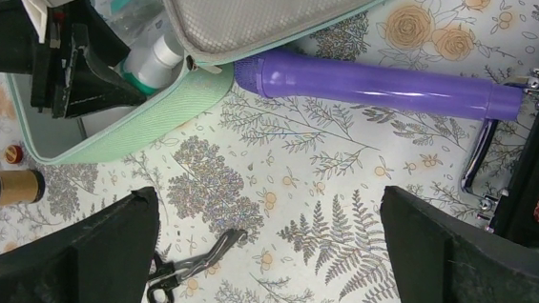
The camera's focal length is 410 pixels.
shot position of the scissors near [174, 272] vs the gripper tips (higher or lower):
lower
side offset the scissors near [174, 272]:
left by 11 centimetres
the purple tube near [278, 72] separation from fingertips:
22 centimetres
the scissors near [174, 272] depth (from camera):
45 centimetres
